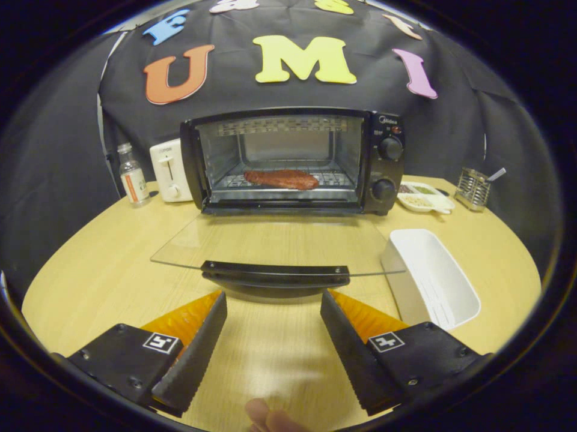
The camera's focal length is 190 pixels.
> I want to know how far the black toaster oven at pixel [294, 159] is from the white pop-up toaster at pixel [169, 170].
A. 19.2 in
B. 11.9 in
B
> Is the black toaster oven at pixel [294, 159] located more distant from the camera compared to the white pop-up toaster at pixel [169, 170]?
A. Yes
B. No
A
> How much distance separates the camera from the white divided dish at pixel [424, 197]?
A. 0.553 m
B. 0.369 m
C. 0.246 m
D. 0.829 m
B
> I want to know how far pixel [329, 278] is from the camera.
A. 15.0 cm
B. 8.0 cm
A
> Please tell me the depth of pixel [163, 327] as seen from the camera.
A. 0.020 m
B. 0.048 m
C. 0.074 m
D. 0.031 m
C
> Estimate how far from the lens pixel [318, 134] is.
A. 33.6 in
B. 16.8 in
B
